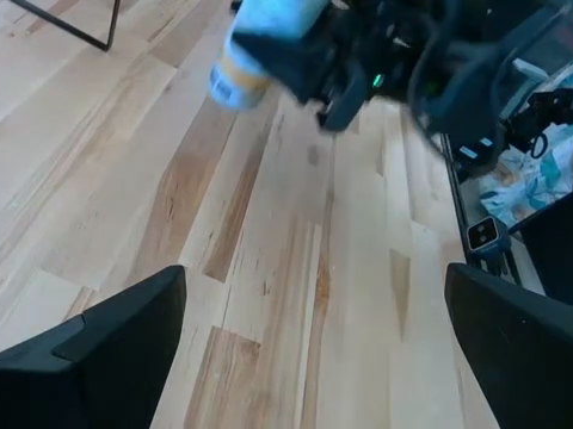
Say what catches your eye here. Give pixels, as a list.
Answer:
- can [281, 14]

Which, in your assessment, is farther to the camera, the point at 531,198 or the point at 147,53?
the point at 531,198

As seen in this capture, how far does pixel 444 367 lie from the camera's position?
1.321 feet

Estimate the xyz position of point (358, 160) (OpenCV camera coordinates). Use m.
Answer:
(0.101, -0.076, 0.547)

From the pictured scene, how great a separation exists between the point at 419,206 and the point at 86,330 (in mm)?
538

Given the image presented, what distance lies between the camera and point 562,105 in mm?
783

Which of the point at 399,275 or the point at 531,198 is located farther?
the point at 531,198

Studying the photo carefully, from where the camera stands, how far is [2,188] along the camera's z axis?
0.288 metres

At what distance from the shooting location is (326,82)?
32.1 cm

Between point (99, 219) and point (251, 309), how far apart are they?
14.6cm

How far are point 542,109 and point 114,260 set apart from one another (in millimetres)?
886

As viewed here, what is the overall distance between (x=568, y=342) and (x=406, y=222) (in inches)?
18.38

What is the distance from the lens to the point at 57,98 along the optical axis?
1.177ft

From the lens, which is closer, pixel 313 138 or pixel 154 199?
pixel 154 199

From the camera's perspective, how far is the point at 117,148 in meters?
0.360

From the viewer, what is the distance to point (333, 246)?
0.427m

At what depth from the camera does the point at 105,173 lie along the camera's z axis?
339 millimetres

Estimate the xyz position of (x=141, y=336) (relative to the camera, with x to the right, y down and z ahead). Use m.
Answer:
(-0.030, 0.026, 0.080)
